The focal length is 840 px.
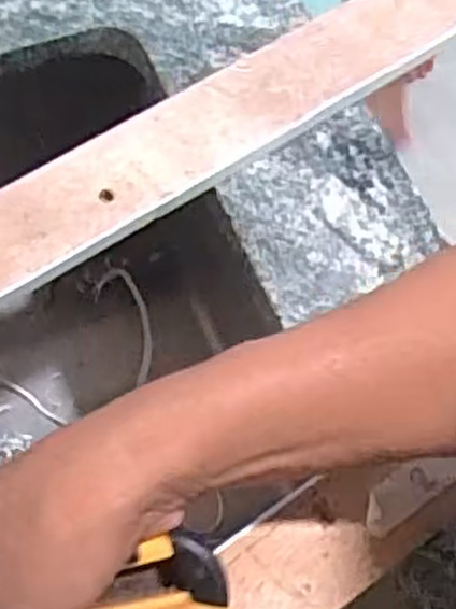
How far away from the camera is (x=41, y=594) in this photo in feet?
0.87

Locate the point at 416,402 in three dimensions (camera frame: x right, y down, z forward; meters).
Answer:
(0.066, 0.035, 0.308)

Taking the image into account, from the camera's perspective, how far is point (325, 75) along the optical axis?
18.03 inches

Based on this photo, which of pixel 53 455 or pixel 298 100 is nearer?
pixel 53 455

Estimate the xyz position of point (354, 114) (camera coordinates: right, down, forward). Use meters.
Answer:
(0.068, -0.103, 0.470)

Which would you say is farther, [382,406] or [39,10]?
[39,10]

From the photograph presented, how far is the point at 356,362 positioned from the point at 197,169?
0.535ft

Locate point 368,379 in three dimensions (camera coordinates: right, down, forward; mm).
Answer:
(49, 26, 301)

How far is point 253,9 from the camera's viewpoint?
48.8cm

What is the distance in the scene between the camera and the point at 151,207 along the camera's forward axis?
410mm

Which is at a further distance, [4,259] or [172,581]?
[4,259]

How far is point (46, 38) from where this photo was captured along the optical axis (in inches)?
18.03

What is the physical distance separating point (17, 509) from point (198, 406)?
0.07m

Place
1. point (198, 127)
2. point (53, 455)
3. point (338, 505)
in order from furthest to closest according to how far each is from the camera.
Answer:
1. point (198, 127)
2. point (338, 505)
3. point (53, 455)

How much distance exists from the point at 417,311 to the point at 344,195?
5.92 inches

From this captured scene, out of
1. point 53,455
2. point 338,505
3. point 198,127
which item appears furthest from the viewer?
point 198,127

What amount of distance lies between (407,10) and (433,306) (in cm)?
24.4

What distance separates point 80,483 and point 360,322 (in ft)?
0.38

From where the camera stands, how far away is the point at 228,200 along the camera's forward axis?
436mm

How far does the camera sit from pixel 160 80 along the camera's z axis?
46.4 cm

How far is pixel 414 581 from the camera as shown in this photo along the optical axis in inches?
14.69

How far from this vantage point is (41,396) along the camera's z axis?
0.60 m

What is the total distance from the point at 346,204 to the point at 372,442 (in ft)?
0.56
